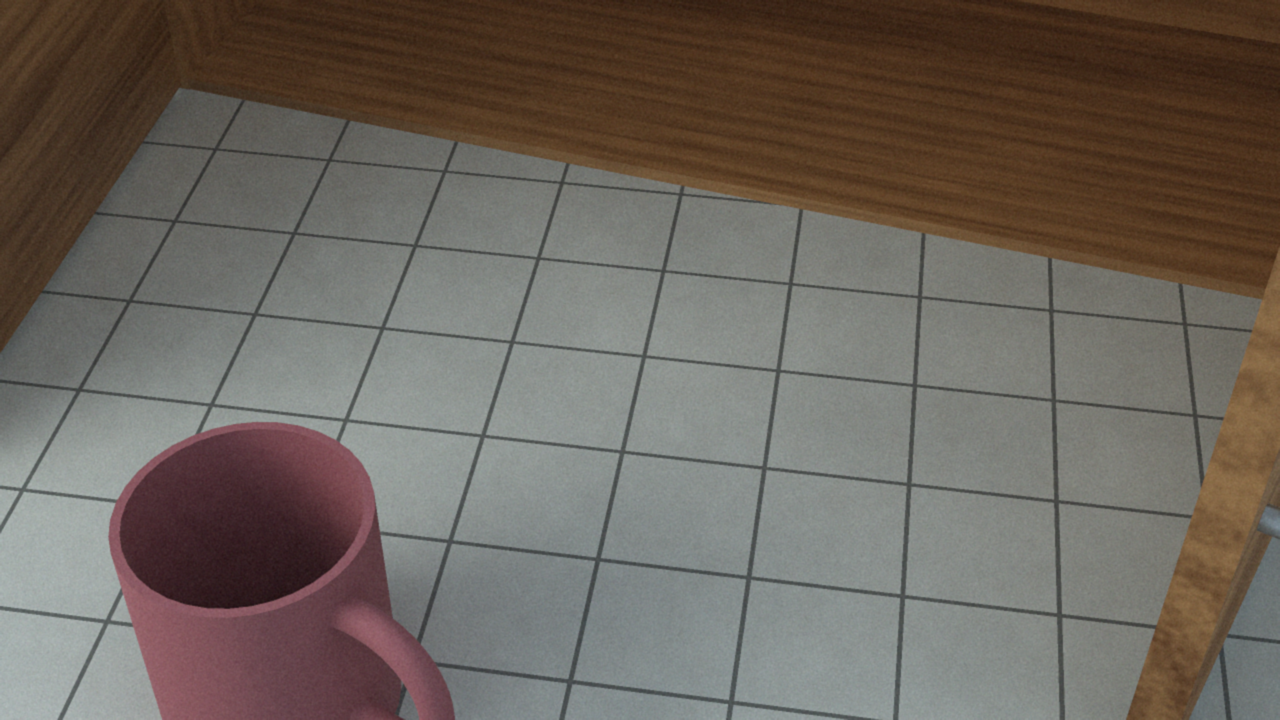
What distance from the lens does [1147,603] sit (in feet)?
1.862

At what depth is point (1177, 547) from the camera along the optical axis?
585mm

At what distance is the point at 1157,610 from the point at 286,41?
0.467 m

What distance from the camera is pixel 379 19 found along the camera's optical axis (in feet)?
2.678

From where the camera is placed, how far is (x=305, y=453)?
1.684 feet

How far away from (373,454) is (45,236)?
168mm

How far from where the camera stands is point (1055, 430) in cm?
62.6

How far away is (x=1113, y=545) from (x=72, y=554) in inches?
13.75

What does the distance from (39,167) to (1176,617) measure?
17.50 inches

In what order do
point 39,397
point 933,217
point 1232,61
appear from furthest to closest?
point 1232,61
point 933,217
point 39,397

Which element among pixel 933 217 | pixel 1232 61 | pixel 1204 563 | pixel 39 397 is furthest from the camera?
pixel 1232 61

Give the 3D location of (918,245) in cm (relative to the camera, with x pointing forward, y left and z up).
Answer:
(70.3, -11.3, 4.6)

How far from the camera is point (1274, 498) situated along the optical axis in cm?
48.9

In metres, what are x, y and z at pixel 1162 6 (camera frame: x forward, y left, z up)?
(0.809, -0.243, 0.165)

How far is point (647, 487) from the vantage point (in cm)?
60.5

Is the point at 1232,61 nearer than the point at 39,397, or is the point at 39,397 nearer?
the point at 39,397

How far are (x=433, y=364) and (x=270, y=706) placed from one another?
192 millimetres

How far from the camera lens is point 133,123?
2.419 feet

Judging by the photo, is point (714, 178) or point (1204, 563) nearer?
point (1204, 563)

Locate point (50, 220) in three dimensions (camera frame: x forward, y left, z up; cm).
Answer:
(67.5, 22.9, 5.4)

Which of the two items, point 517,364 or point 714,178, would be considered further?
point 714,178

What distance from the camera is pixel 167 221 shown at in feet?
2.340

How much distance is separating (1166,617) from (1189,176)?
0.316 m
